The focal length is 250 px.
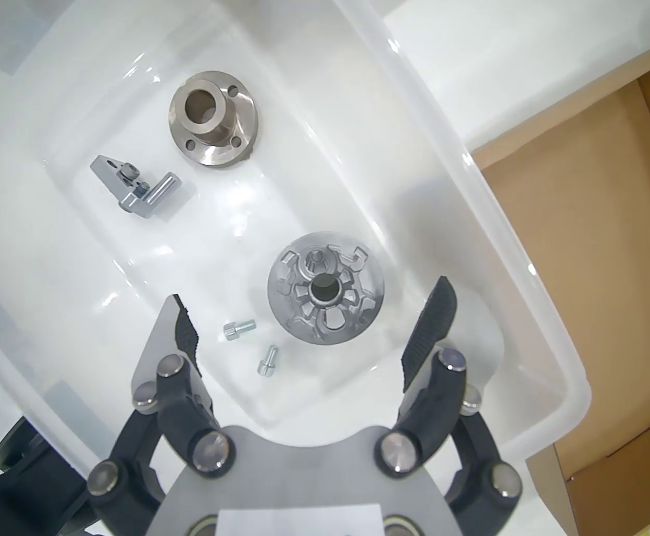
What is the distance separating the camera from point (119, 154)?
0.167m

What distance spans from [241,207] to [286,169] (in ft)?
0.132

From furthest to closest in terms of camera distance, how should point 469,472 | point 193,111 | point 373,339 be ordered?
point 373,339
point 193,111
point 469,472

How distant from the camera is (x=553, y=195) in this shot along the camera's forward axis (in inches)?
6.66

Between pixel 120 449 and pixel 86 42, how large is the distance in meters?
0.251

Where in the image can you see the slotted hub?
(325, 301)

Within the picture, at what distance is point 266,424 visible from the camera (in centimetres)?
20.0

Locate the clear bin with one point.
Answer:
[529,268]

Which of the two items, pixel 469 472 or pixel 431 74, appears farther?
pixel 431 74

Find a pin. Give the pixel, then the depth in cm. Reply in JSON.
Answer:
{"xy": [133, 188], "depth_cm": 15.6}

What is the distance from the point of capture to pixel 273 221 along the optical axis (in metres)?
0.174

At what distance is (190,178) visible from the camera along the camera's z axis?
17.0 cm

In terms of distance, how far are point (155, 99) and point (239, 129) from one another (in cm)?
6.8

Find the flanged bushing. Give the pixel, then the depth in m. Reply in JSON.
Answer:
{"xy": [215, 117], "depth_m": 0.142}

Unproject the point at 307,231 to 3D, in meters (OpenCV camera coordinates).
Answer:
(-0.012, -0.022, 0.175)

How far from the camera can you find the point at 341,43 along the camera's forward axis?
0.155 m

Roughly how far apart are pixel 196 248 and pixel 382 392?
17.6 cm

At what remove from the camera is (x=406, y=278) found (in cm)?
17.7

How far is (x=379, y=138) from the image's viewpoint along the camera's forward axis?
0.164 m

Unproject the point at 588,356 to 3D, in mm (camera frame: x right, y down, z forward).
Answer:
(216, 72, 191)
